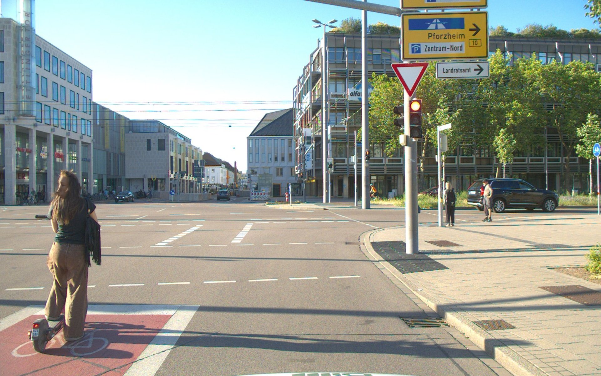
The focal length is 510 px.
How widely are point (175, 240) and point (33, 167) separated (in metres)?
60.4

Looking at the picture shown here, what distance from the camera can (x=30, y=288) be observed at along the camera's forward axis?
24.4 ft

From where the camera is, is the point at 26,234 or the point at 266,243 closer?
the point at 266,243

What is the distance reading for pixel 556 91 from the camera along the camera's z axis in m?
56.2

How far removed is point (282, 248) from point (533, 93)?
180 feet

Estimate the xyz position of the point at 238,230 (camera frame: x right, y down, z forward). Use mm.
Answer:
(-2243, 1474, 17069)

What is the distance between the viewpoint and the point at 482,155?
234ft

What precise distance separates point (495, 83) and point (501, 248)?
64.0m

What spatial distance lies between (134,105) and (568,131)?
160ft

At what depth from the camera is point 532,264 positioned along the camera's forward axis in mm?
9073

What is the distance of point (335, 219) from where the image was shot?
2239 centimetres

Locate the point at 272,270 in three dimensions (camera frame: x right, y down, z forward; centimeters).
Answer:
(-59, 147, 909)

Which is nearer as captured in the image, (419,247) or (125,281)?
(125,281)

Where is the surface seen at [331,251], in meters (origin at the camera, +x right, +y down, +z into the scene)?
(0.59, 1.45, 11.66)

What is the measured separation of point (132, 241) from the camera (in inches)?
533

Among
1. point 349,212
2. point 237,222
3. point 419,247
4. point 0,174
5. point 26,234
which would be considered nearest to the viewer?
point 419,247

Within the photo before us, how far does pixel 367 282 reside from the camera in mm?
8055

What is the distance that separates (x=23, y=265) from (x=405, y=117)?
51.5 m

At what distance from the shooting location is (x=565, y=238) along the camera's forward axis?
13.3m

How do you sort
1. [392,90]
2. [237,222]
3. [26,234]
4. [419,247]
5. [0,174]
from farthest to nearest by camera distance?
[0,174] → [392,90] → [237,222] → [26,234] → [419,247]

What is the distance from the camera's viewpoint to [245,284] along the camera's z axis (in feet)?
25.6

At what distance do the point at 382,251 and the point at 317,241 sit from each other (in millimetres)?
2584

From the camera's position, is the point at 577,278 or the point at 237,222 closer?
the point at 577,278
